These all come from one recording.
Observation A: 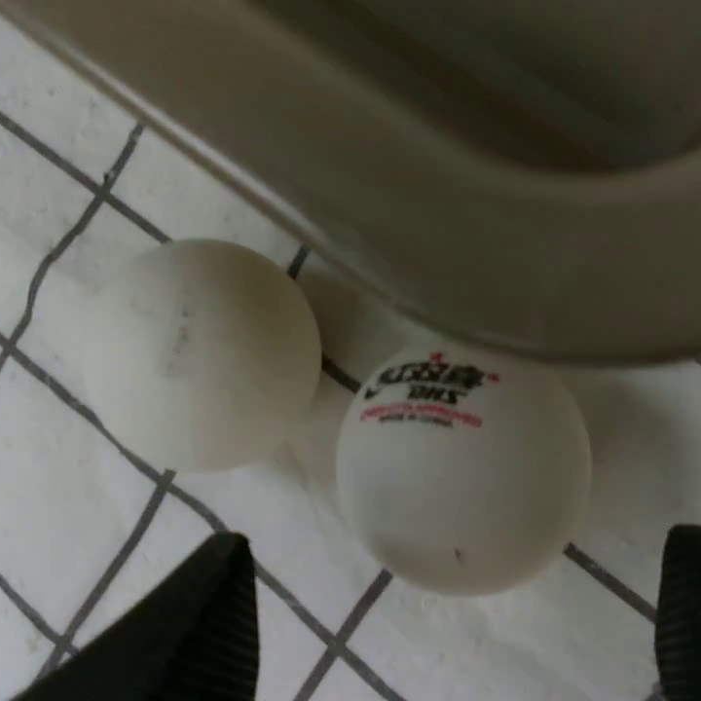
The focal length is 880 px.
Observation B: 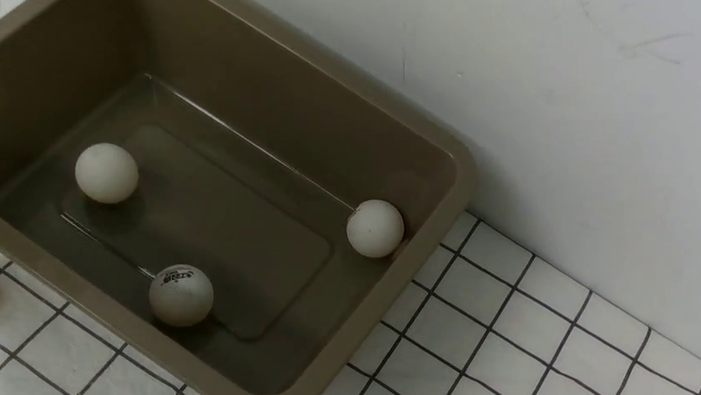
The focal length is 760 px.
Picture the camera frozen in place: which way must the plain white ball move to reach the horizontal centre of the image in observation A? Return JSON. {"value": "right"}
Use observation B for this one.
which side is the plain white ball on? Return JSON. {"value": "left"}
